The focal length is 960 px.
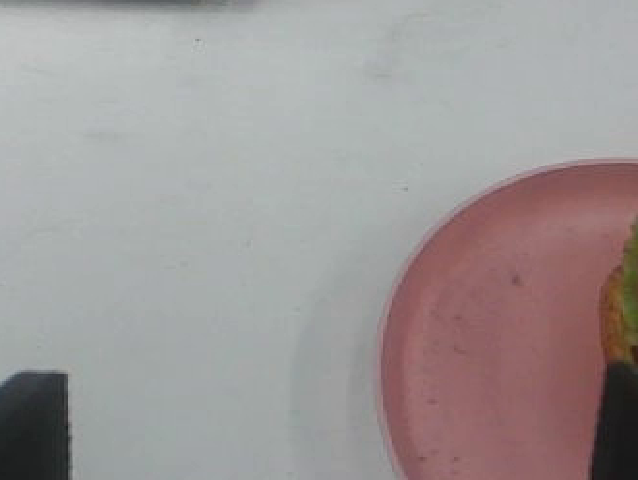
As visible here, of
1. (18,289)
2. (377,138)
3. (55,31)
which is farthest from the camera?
(55,31)

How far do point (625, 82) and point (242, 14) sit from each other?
209mm

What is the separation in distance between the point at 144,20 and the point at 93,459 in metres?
0.26

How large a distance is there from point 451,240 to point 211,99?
0.16 m

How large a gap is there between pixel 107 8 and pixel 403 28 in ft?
0.55

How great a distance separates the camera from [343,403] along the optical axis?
390 mm

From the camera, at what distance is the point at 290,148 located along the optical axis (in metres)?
0.47

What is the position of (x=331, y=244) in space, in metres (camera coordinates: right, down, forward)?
(0.006, 0.002, 0.437)

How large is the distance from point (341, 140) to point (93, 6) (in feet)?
0.58

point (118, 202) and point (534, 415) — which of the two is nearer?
point (534, 415)

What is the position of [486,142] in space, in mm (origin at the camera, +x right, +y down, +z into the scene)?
(82, -48, 468)

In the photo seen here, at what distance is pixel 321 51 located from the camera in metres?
0.51

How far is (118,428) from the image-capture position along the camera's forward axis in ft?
1.28

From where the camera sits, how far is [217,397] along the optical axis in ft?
1.30

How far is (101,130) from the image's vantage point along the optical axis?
48.8 centimetres

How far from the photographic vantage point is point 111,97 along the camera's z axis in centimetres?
50.1

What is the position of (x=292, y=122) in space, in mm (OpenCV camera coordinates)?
(-13, -59, 483)

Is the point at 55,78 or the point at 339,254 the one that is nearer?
the point at 339,254

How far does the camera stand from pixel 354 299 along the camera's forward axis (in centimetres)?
41.9

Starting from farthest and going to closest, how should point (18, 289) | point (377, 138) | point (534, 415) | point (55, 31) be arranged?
1. point (55, 31)
2. point (377, 138)
3. point (18, 289)
4. point (534, 415)

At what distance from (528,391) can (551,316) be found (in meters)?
0.04

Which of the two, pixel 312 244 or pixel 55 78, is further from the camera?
pixel 55 78

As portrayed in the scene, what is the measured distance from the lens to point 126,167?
18.58 inches
